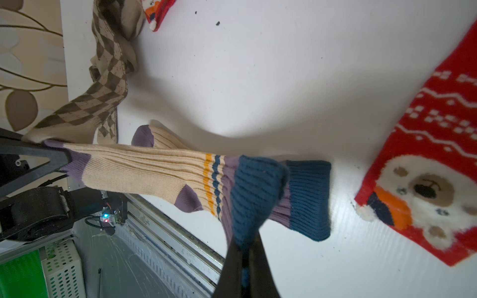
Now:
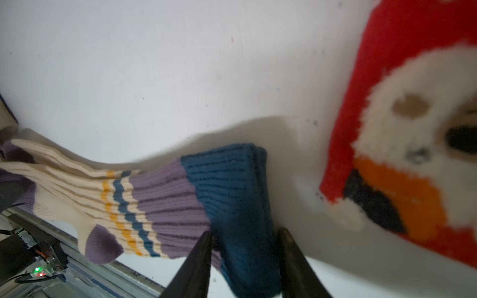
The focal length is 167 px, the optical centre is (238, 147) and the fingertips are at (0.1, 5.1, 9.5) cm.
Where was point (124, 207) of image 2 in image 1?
[215, 175]
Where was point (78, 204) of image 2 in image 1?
[171, 170]
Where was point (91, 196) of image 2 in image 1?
[192, 162]
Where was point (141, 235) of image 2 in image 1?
[217, 200]
